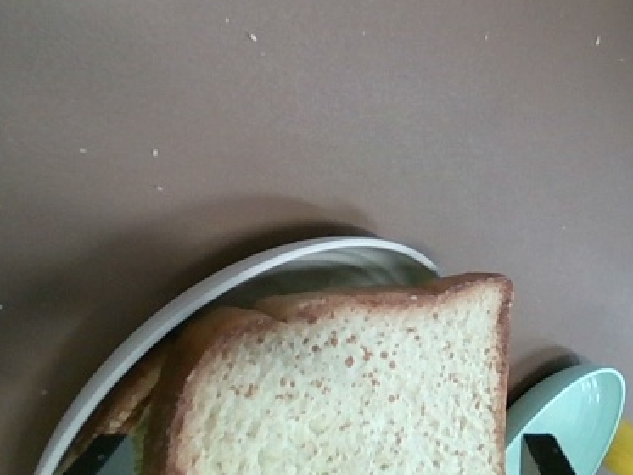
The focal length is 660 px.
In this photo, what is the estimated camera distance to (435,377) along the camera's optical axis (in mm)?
239

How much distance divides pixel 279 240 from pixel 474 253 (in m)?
0.13

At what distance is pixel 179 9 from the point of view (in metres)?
0.19

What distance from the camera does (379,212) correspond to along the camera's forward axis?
10.88 inches

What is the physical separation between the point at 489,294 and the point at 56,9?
0.567 ft

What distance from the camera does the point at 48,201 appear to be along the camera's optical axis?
191 millimetres

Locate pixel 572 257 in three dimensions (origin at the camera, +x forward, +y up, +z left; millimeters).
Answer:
(404, -12, -162)

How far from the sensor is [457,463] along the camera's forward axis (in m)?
0.25

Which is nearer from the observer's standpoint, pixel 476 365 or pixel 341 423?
pixel 341 423

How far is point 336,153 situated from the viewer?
24.7 cm

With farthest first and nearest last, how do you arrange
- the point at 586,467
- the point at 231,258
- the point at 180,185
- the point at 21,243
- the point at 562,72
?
the point at 586,467 → the point at 562,72 → the point at 231,258 → the point at 180,185 → the point at 21,243

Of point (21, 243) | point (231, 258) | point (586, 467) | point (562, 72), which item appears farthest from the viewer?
point (586, 467)

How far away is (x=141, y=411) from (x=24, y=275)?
0.05 meters

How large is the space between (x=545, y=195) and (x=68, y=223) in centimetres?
25.1

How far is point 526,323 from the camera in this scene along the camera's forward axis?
403mm

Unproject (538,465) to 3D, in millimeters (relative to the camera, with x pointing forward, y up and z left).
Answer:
(131, -46, -45)

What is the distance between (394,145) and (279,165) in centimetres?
5.5

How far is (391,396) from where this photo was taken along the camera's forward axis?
230mm

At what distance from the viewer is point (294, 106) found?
22.6cm

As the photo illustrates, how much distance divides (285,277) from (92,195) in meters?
0.07

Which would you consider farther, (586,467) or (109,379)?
(586,467)

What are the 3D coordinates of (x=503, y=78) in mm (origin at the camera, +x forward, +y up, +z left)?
(284, 71, -83)

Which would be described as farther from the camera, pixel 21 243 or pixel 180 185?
pixel 180 185
